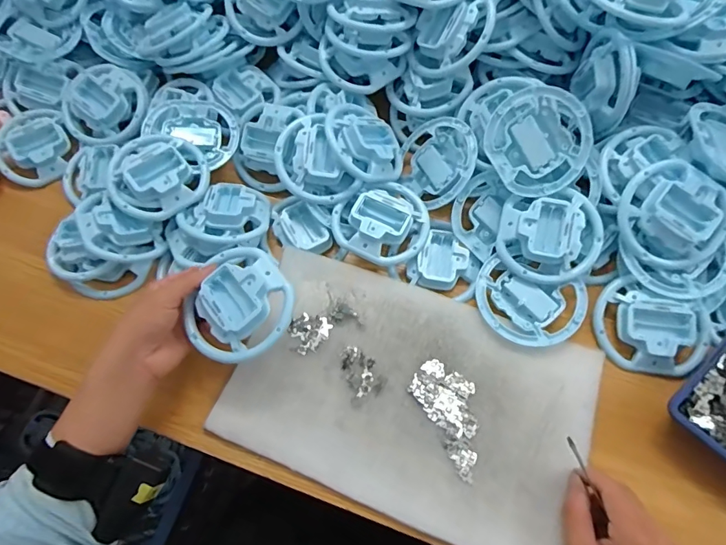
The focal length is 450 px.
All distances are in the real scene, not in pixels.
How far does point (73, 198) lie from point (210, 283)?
0.25 meters

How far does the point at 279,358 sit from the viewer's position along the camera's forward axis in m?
0.44

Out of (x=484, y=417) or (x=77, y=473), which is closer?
(x=77, y=473)

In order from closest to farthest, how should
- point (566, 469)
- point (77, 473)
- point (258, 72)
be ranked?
1. point (77, 473)
2. point (566, 469)
3. point (258, 72)

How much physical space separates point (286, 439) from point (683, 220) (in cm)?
42.6

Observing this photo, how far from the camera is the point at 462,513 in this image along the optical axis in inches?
15.16

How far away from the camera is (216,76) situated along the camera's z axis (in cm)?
55.0

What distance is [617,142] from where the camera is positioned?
1.572 ft

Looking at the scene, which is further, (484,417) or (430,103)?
(430,103)

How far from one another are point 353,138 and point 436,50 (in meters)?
0.14

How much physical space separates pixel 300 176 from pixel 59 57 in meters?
0.37

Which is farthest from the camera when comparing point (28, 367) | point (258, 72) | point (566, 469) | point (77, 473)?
point (258, 72)

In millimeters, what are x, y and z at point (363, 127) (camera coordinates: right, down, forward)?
(0, -155, 479)

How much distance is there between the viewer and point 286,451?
0.41 m

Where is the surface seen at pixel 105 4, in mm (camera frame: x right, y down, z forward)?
(-342, -355, 585)

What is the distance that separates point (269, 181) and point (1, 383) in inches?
36.99

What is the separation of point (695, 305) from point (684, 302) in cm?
1.3

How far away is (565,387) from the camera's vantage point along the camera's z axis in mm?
430

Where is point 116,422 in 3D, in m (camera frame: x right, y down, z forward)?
(-0.201, 0.122, 0.358)

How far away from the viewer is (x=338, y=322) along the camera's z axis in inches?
18.01

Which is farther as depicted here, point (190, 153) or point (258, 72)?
point (258, 72)

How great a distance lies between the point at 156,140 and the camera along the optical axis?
1.599ft

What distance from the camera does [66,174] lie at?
53.0 centimetres
